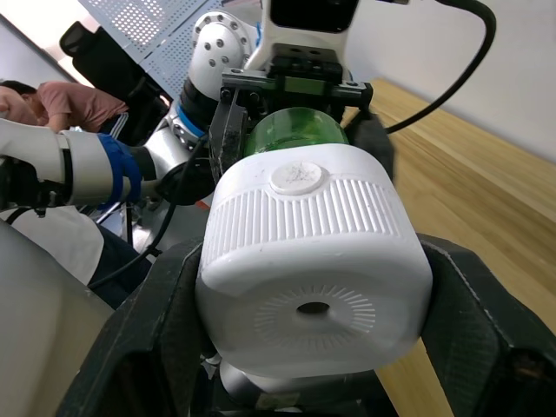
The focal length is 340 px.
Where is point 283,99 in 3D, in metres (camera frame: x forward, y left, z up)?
(0.176, -0.002, 0.056)

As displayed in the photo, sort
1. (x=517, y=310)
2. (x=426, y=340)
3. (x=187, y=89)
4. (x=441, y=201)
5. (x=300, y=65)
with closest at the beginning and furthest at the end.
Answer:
(x=517, y=310) → (x=426, y=340) → (x=300, y=65) → (x=187, y=89) → (x=441, y=201)

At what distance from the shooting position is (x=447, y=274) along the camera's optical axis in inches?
2.88

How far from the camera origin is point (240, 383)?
1.326 ft

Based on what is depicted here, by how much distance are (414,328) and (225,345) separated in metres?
0.047

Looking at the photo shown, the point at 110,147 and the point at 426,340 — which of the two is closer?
the point at 426,340

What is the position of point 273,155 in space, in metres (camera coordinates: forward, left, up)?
(0.093, 0.002, 0.014)

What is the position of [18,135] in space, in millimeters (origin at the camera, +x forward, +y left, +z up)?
(260, 204, 56)

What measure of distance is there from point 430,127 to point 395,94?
5.14 inches

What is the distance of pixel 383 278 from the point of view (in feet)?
0.234

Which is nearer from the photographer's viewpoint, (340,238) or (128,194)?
(340,238)

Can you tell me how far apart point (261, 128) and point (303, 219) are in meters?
0.071

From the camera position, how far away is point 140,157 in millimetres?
328

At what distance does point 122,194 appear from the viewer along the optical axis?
1.041ft

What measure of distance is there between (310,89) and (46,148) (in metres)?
0.227

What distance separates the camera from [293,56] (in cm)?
17.8

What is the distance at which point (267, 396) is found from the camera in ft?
1.318

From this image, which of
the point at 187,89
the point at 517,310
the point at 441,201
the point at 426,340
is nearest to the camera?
the point at 517,310

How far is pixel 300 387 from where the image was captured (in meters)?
0.417

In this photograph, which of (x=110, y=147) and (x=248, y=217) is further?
(x=110, y=147)

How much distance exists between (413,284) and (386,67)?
0.673m

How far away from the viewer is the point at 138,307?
6.4 centimetres
